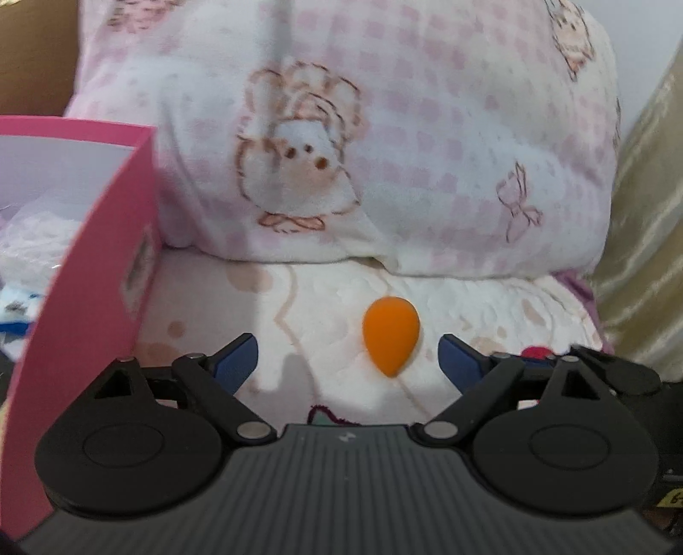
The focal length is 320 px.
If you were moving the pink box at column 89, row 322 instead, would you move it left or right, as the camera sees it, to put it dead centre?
right
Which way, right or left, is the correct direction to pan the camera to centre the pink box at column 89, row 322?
left
